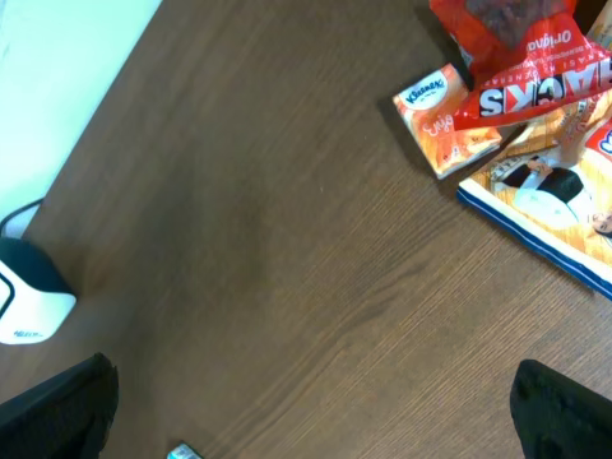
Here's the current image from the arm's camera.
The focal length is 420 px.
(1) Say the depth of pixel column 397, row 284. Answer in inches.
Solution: 13.9 in
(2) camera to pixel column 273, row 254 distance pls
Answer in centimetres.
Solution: 40.4 cm
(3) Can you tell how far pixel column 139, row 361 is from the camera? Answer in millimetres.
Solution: 471 mm
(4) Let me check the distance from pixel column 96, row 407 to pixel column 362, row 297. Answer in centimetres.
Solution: 29.4 cm
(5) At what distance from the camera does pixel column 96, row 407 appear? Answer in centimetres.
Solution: 8.7 cm
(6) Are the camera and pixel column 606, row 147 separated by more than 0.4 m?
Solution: no
